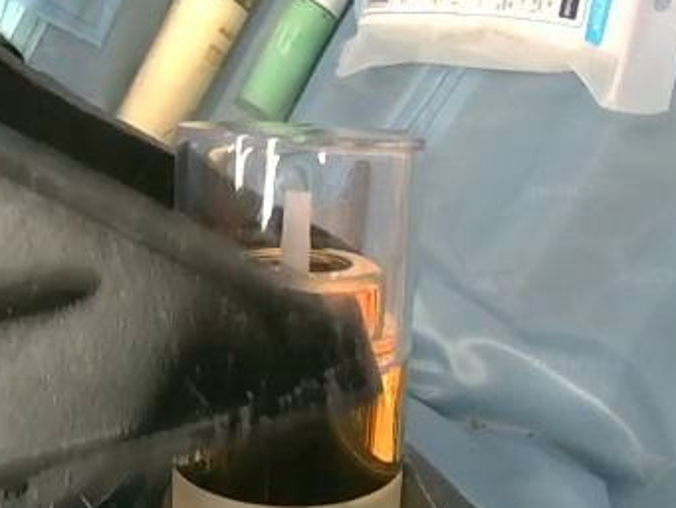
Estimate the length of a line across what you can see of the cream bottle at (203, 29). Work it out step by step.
Physical span ~ 4.3 cm
Edges: (168, 11), (233, 45)
Apparent span = sqrt((233 - 168)**2 + (45 - 11)**2) = 73 px
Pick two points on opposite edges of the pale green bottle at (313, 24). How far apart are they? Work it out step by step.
Physical span ~ 3.1 cm
Edges: (284, 10), (331, 34)
Apparent span = sqrt((331 - 284)**2 + (34 - 10)**2) = 53 px
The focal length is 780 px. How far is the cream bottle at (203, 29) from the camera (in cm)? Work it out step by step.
Depth = focal length * physical span / apparent span = 780 * 4.3 / 73 = 45.9 cm
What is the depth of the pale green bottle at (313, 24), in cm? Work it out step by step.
Depth = focal length * physical span / apparent span = 780 * 3.1 / 53 = 45.6 cm
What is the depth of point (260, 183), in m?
0.099
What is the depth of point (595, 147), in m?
0.381
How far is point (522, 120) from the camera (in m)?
0.398
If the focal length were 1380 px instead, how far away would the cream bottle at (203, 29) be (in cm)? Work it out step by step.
Depth = focal length * physical span / apparent span = 1380 * 4.3 / 73 = 81.3 cm
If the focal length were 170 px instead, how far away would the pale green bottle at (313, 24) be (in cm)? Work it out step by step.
Depth = focal length * physical span / apparent span = 170 * 3.1 / 53 = 9.9 cm
